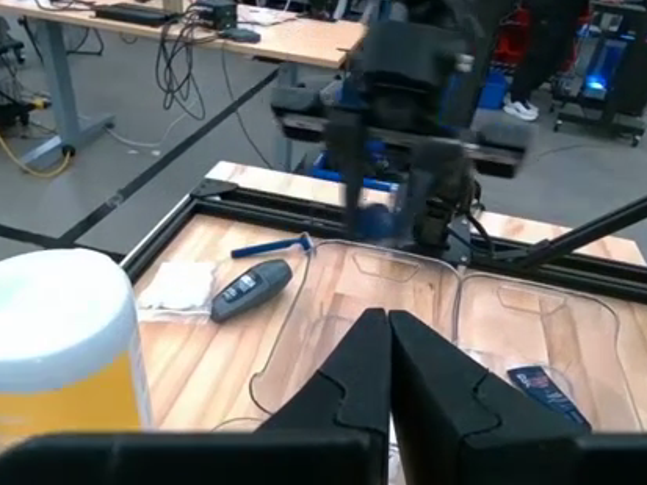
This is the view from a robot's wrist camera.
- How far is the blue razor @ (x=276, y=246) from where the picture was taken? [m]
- 0.74m.
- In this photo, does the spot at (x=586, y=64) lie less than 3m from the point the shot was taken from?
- No.
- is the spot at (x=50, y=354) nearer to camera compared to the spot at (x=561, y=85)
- Yes.
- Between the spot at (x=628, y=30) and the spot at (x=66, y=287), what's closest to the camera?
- The spot at (x=66, y=287).
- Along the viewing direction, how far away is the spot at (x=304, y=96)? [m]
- 0.36m.
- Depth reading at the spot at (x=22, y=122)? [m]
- 2.90m.
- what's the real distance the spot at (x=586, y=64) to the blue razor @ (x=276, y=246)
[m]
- 4.02m.
